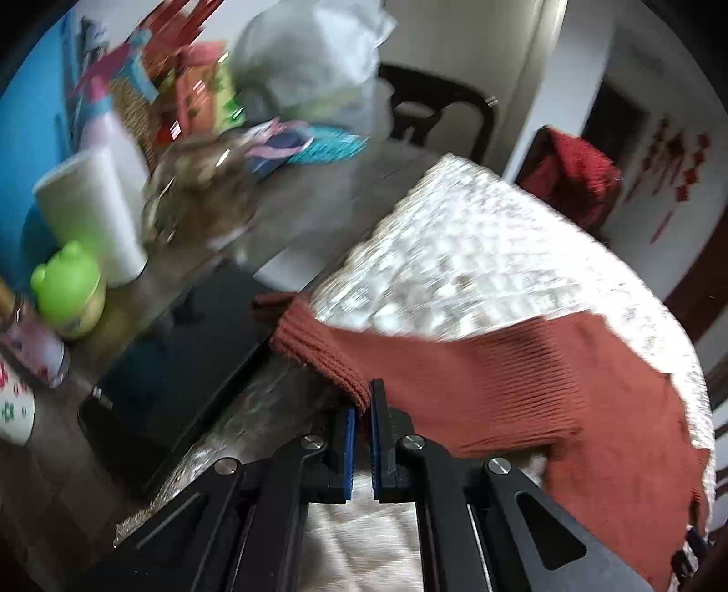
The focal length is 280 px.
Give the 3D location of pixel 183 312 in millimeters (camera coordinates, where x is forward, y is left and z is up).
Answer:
(153, 112, 0)

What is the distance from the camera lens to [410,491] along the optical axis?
64 mm

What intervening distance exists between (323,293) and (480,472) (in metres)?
0.150

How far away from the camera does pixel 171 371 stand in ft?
0.423

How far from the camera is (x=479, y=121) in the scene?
52.1cm

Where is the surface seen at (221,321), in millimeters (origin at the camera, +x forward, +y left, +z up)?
(156, 84, -5)

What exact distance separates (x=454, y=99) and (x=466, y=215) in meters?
0.461

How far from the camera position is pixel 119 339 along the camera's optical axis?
5.38 inches

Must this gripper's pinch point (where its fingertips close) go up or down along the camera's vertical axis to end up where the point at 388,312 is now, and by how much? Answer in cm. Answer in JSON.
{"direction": "up", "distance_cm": 3.5}

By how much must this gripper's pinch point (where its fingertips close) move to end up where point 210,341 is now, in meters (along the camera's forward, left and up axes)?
(0.016, 0.087, 0.018)

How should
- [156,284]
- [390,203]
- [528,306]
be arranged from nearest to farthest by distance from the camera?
[156,284], [528,306], [390,203]

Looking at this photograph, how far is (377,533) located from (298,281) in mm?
168

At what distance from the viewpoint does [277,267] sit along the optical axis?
0.205 meters

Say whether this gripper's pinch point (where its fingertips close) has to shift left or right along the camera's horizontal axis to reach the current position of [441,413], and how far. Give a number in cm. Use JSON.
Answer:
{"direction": "right", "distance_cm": 4.3}

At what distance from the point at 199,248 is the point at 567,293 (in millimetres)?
379

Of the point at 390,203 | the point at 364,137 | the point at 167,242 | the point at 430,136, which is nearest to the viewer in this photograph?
the point at 167,242

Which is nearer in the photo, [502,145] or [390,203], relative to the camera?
[390,203]

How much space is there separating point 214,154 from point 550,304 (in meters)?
0.348

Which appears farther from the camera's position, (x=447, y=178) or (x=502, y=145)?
(x=502, y=145)

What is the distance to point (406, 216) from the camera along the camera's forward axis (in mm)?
277

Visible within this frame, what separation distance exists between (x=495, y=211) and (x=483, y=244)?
0.116 m

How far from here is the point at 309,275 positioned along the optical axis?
0.203 metres

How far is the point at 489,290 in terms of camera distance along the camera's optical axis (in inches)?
8.92

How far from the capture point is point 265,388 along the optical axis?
0.454 feet

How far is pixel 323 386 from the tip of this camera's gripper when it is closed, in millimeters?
25

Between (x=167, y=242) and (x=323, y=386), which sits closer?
(x=323, y=386)

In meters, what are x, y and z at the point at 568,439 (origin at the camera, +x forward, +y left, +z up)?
(0.116, -0.121, -0.073)
